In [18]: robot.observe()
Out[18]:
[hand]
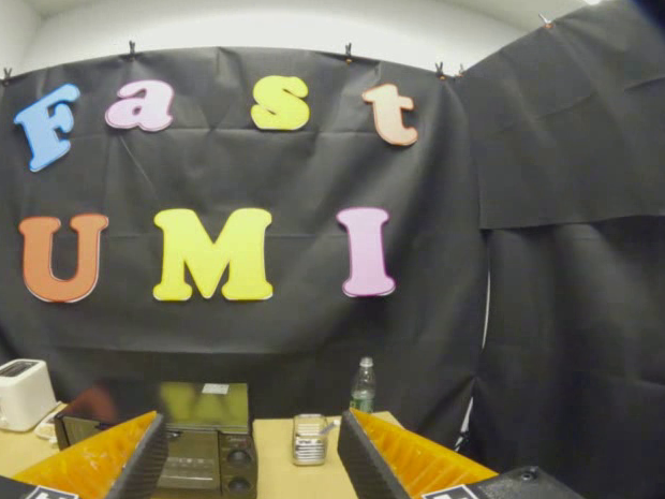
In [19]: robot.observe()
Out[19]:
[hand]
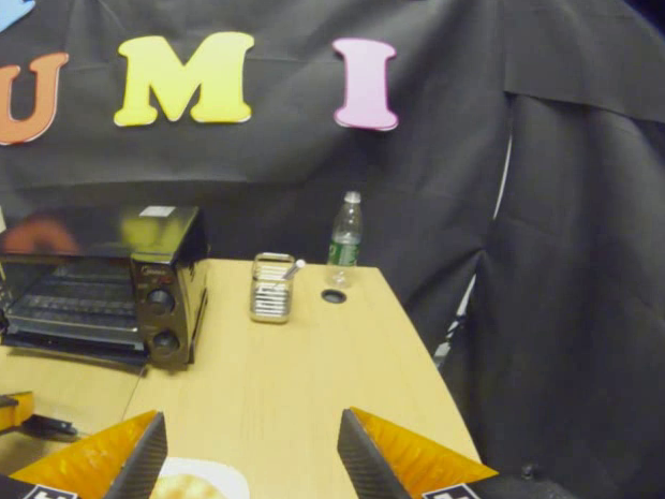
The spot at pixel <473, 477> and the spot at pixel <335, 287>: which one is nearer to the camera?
spot at pixel <473, 477>
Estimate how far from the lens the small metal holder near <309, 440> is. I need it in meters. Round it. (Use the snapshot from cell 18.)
0.63
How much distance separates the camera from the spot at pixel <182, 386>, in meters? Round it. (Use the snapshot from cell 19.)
0.41
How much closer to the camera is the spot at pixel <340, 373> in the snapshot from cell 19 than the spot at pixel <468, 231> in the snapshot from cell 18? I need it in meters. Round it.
0.63
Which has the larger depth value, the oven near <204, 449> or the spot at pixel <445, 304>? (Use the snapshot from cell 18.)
spot at pixel <445, 304>
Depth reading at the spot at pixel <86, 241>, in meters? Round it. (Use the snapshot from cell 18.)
0.82
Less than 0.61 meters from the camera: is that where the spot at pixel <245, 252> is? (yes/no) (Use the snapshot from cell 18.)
No.
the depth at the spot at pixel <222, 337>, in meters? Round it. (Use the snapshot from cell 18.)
0.92
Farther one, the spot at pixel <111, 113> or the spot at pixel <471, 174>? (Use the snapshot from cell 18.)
spot at pixel <471, 174>
